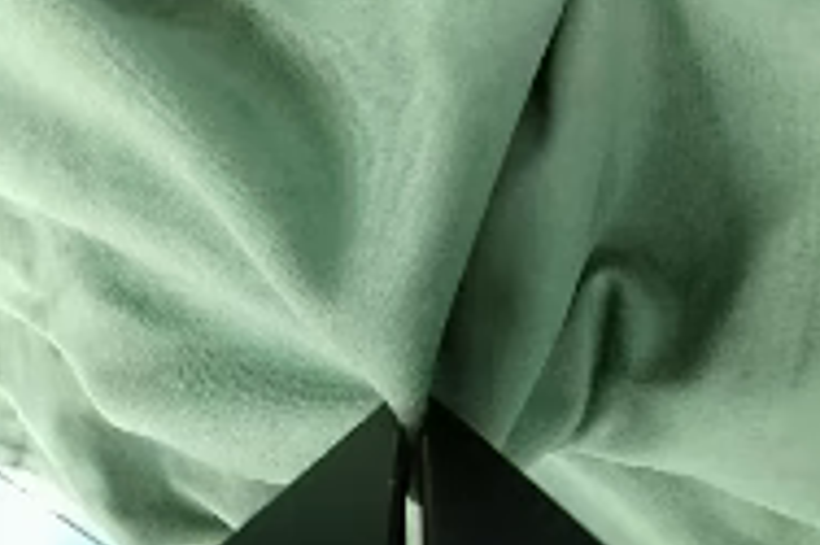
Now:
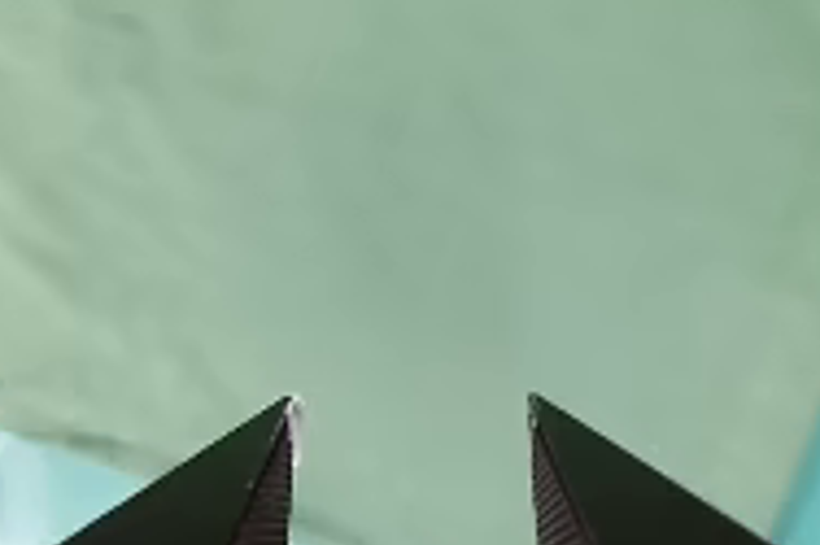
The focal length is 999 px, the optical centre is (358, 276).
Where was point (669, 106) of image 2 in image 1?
out of view
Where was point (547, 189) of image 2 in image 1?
out of view
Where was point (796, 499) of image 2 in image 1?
out of view
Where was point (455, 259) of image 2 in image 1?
out of view
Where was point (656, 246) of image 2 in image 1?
out of view
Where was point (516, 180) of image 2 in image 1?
out of view
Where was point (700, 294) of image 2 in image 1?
out of view
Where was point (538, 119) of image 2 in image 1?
out of view
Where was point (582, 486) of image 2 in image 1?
on the gripper
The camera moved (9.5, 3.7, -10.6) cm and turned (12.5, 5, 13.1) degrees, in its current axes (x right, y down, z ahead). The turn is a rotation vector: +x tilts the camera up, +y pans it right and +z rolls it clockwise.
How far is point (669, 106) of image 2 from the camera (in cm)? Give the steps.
Match in image 1: out of view, so can't triangulate
Depth by eye ~ 26.7 cm
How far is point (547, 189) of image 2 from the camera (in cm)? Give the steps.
Match in image 1: out of view, so can't triangulate
Depth by eye ~ 28.6 cm
